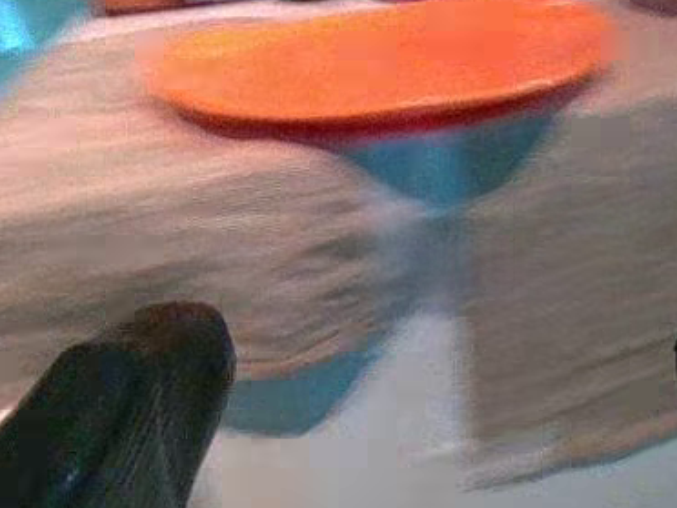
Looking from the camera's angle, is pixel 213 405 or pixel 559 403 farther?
pixel 559 403

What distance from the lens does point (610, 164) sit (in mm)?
305

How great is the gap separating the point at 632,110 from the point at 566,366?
132mm

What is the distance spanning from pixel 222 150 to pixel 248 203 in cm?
2.8

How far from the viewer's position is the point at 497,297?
331mm

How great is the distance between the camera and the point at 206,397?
0.094 metres

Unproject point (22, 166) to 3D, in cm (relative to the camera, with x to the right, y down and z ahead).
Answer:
(-12.8, -3.5, 31.2)

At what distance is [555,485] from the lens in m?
0.407

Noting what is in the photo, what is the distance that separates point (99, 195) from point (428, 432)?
0.659 feet

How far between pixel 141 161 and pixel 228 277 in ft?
0.193

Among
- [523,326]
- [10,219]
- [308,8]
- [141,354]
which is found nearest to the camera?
[141,354]

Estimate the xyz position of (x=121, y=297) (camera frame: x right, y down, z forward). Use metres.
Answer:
(-0.084, 0.017, 0.296)

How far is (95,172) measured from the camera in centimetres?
29.9

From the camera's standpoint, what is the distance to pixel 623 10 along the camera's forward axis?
447 millimetres

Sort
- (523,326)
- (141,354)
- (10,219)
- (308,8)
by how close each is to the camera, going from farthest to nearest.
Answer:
1. (308,8)
2. (523,326)
3. (10,219)
4. (141,354)

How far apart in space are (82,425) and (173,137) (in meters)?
0.268

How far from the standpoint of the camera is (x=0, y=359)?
301 mm

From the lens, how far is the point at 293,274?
29.9cm

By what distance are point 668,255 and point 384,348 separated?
0.140 metres

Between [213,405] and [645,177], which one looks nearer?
[213,405]

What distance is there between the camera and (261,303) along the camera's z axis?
30.3 cm

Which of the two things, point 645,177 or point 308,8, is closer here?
point 645,177

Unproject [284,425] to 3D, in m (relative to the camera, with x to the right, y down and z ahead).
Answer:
(-0.026, 0.083, 0.362)
